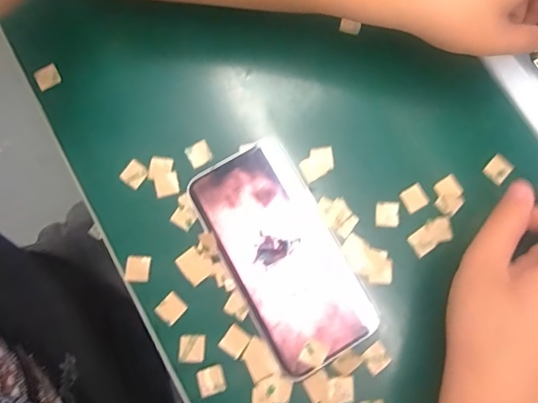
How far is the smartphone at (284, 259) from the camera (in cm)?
30.4
